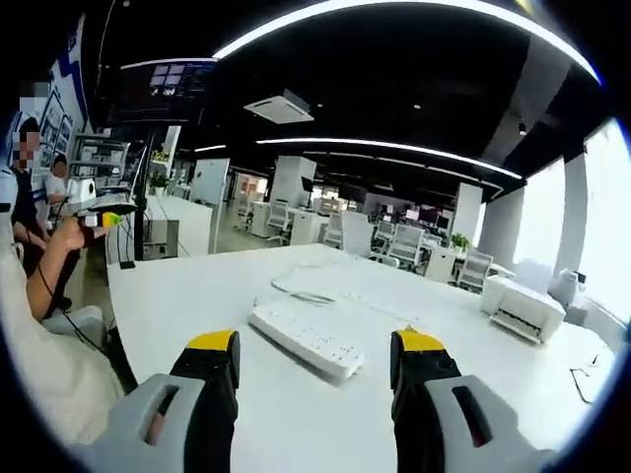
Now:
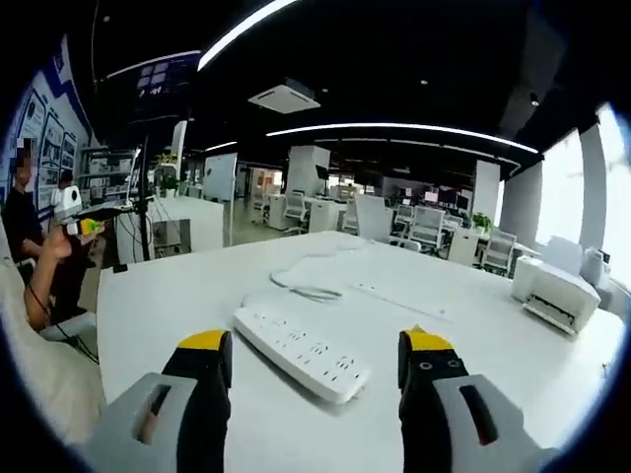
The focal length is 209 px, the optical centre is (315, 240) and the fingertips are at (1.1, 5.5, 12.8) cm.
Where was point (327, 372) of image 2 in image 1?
[334, 354]
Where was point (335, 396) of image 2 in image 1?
[342, 371]
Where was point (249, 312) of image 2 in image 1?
[265, 311]
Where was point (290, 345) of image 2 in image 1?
[303, 335]
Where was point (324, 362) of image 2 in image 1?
[331, 347]
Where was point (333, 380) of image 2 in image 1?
[340, 359]
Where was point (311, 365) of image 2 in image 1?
[321, 349]
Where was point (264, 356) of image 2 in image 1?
[279, 345]
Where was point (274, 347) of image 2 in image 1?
[291, 336]
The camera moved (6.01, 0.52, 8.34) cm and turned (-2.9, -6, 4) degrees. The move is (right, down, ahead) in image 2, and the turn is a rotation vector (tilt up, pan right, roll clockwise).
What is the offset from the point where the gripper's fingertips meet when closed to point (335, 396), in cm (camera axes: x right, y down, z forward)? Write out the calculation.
In image 1: (342, 371)
Lens distortion: too large to triangulate
Depth by eye: about 17.7 cm
Right of the camera: about 2.2 cm
Down from the camera: about 16.9 cm
Offset = (right, down, depth) - fingertips = (2.2, 16.9, 17.7) - (1.1, 5.5, 12.8) = (1.1, 11.4, 4.9) cm
Between the fingers? no
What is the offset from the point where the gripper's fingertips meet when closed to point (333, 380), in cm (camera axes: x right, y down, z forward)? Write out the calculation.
In image 1: (340, 359)
Lens distortion: too large to triangulate
Depth by eye: about 19.3 cm
Right of the camera: about 2.1 cm
Down from the camera: about 15.7 cm
Offset = (right, down, depth) - fingertips = (2.1, 15.7, 19.3) - (1.1, 5.5, 12.8) = (1.0, 10.2, 6.5) cm
Between the fingers? no
